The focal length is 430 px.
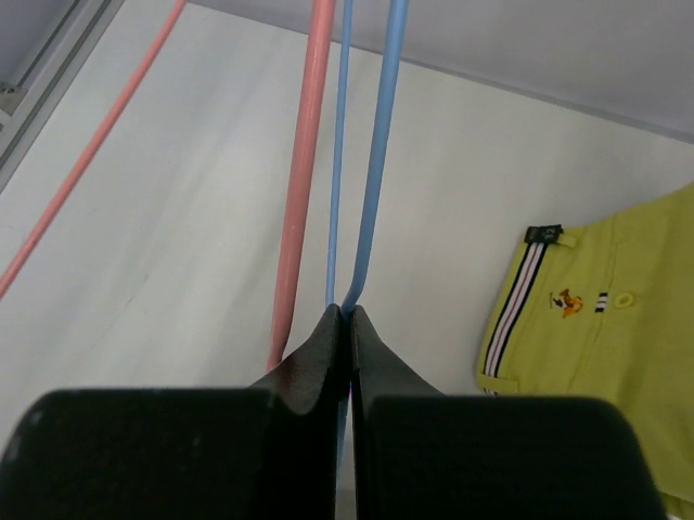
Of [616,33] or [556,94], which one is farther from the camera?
[556,94]

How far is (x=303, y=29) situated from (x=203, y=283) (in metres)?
0.371

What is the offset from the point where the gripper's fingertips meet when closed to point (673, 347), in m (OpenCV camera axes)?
(0.195, 0.034, 0.103)

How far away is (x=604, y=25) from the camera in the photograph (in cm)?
42.3

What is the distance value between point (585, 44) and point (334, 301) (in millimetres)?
386

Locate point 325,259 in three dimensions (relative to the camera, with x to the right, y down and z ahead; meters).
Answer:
(-0.029, -0.004, 0.469)

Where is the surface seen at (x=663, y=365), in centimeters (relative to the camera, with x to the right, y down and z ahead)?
(18.8, 6.2, 25.3)

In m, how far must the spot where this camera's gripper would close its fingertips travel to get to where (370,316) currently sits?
0.300

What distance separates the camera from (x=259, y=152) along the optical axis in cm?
51.9

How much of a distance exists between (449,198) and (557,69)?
0.200 meters

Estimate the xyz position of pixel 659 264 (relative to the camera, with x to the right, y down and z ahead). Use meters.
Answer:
(0.237, 0.001, 0.322)

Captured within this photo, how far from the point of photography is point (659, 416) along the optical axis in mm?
229

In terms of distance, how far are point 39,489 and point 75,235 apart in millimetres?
560

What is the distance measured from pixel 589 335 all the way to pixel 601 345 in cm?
1.6

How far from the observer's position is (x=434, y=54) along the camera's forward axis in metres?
0.538

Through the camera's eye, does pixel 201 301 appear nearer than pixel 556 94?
Yes

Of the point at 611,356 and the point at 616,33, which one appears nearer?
the point at 611,356

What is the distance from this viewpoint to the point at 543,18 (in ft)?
1.445

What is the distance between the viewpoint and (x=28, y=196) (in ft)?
1.702

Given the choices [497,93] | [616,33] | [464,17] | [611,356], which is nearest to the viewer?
[611,356]

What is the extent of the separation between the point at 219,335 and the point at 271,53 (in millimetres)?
379

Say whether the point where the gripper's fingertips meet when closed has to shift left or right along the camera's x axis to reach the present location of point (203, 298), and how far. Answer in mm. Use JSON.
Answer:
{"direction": "left", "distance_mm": 161}

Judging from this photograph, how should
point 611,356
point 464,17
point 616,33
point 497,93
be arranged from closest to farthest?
point 611,356 → point 616,33 → point 464,17 → point 497,93

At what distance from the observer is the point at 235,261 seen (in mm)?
475

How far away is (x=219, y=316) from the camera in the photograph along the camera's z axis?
1.494ft

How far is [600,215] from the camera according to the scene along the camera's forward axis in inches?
18.38

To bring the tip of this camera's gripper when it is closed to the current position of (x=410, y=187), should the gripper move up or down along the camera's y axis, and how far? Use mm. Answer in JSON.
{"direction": "up", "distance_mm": 104}
